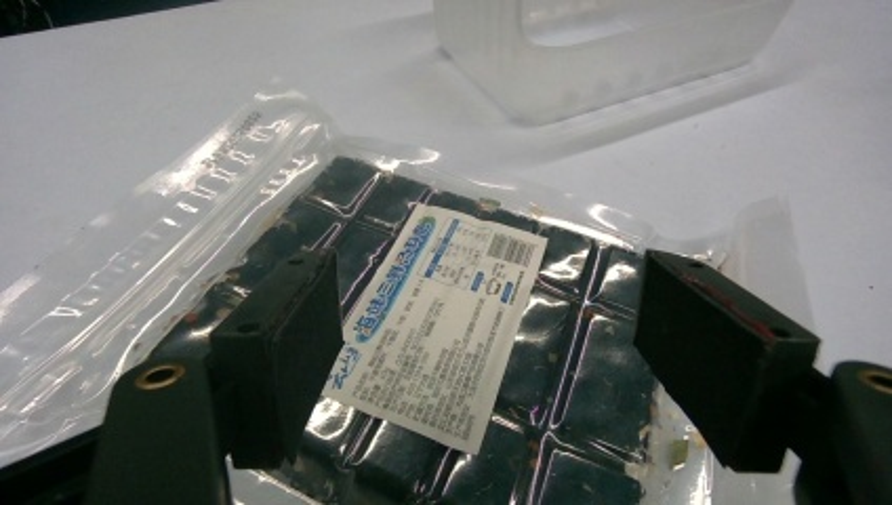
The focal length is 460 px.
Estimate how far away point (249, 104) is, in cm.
29.0
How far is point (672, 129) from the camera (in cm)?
27.9
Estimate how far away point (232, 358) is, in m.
0.067
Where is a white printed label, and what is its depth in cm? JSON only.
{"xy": [432, 325], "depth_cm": 16.7}
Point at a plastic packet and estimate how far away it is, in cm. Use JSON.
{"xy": [282, 186], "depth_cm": 24.0}
